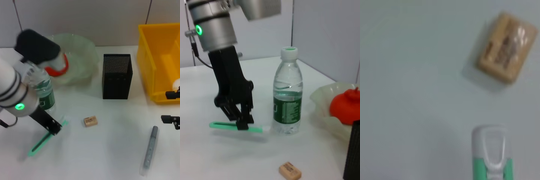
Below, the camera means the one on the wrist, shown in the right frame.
### What's the range from the camera to the small tan eraser at <508, 48>?
25.3 centimetres

### what length is the small tan eraser at <508, 48>
3.6 centimetres

### Not the length, the width: how wide is the small tan eraser at <508, 48>?
2.3 centimetres

